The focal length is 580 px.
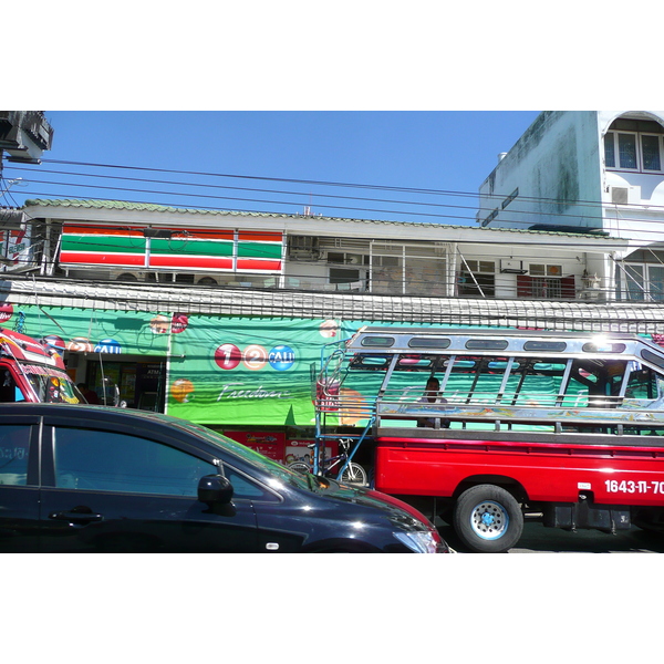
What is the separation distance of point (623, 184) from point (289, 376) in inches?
481

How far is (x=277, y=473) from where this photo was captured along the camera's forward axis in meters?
4.12

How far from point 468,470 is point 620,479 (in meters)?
1.91

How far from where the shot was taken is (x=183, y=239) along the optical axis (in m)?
14.8

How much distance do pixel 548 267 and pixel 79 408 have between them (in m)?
16.4

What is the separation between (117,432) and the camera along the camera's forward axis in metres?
3.84

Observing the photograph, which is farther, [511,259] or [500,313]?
[511,259]

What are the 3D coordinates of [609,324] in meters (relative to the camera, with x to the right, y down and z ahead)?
(6.59, -0.17, 13.87)

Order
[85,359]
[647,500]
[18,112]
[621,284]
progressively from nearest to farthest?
[647,500] → [18,112] → [85,359] → [621,284]

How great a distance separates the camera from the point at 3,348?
8.02 m

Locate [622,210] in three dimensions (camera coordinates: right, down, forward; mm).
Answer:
(8652, -3609, 17375)

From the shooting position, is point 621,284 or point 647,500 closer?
point 647,500

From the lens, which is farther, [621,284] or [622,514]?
[621,284]

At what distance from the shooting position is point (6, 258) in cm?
1263

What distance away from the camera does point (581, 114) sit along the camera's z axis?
18.3 meters

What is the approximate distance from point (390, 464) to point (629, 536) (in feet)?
13.6

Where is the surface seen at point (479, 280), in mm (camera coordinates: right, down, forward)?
(4491, -1564, 17734)

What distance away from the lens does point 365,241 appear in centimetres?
1612

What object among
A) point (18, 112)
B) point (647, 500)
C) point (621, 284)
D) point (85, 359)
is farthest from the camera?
point (621, 284)

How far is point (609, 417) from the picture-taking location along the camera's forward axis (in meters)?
7.86

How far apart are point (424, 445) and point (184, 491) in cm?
437

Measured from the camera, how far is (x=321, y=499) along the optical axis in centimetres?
391

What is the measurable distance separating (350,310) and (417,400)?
3958 millimetres
